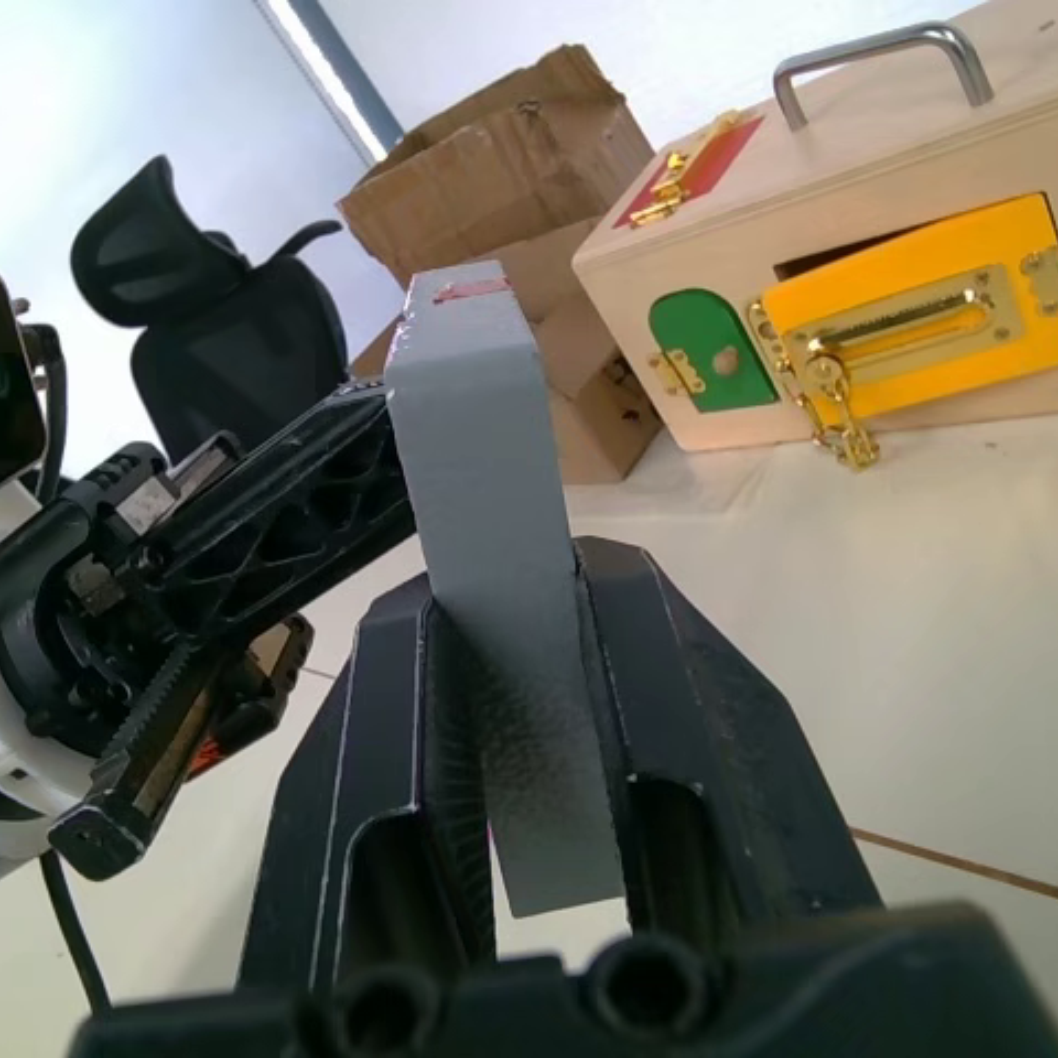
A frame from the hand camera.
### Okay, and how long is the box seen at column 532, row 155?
19.9 cm.

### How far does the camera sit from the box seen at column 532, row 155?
54.1 cm.

